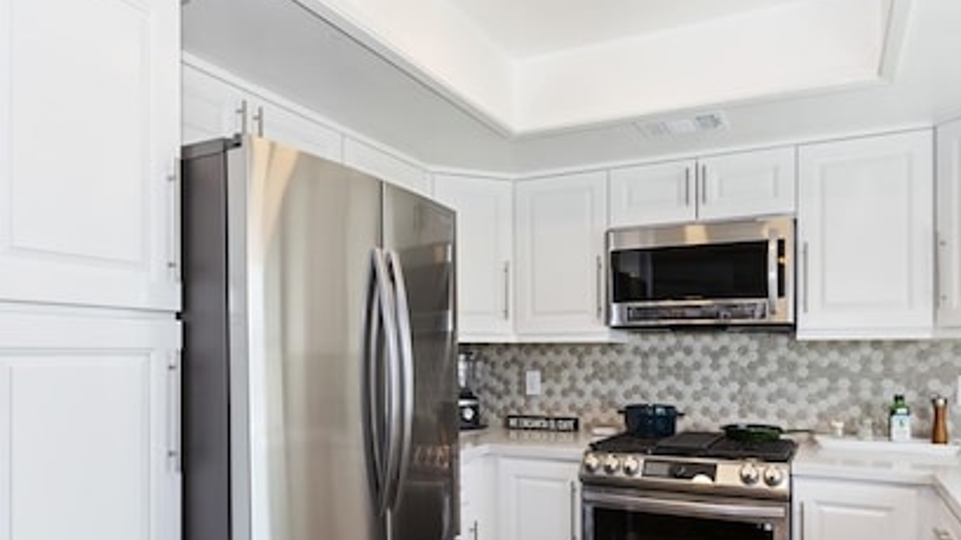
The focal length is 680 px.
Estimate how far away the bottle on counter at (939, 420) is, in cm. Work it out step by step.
Edges: (940, 395), (940, 445)
True size ~ 19.6 cm
Size in pixels = 445 - 395 = 50 px
Distance = focal length * true size / size in pixels = 680 * 19.6 / 50 = 266.6 cm
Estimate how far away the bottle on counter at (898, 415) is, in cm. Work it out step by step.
Edges: (899, 393), (899, 442)
True size ~ 19.6 cm
Size in pixels = 442 - 393 = 49 px
Distance = focal length * true size / size in pixels = 680 * 19.6 / 49 = 272.0 cm
